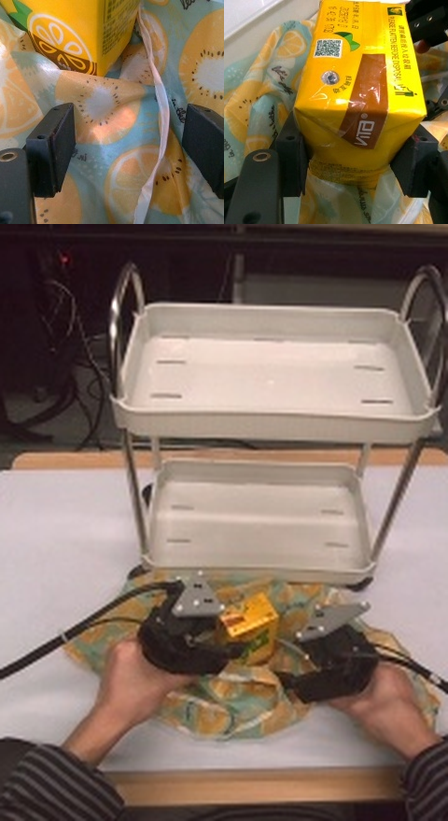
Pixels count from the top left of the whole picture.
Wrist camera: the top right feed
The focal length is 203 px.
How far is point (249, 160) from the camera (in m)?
0.068
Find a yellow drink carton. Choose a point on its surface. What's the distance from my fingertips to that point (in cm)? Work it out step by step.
Where the fingertips would meet: pixel (345, 125), depth ≈ 11.4 cm
Yellow drink carton: pixel (360, 79), depth ≈ 6.9 cm
Forward = object depth − fingertip depth = 6.9 − 11.4 = -4.5 cm
Right of the fingertips ≈ 0.2 cm
Down from the fingertips ≈ -1.8 cm
Straight-line distance = √(forward² + right² + down²) = √((-4.5)² + 0.2² + (-1.8)²) = 4.9 cm
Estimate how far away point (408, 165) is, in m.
0.077
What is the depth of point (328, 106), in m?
0.065
